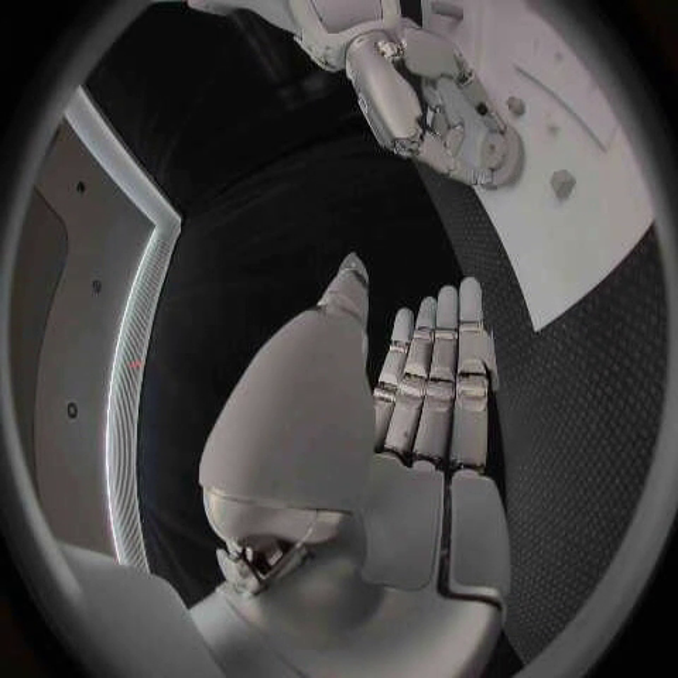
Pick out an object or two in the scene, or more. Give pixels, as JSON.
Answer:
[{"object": "grey wall panel", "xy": [62, 367]}]

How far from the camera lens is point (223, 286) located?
37.54 inches

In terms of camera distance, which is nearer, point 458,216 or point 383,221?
point 458,216

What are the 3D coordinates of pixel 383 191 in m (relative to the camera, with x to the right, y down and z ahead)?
(0.219, -0.631, 0.895)

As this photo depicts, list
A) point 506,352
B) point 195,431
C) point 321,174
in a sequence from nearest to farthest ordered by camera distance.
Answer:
point 506,352 → point 195,431 → point 321,174

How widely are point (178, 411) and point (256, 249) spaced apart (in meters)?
0.85

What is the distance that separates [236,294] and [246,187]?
0.83 metres

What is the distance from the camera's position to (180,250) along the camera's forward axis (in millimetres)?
1235

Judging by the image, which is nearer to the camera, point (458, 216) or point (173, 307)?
point (458, 216)

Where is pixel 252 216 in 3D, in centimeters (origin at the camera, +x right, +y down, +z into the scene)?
(-58.0, -63.5, 106.7)

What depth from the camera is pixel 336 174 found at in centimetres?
100.8

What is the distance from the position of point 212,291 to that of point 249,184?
0.78 metres

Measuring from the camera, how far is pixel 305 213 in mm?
959

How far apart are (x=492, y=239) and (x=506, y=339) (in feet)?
0.37

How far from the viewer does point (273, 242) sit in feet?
3.12

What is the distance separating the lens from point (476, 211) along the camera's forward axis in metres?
0.23

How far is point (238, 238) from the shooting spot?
1043mm

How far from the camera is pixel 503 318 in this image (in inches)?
8.19
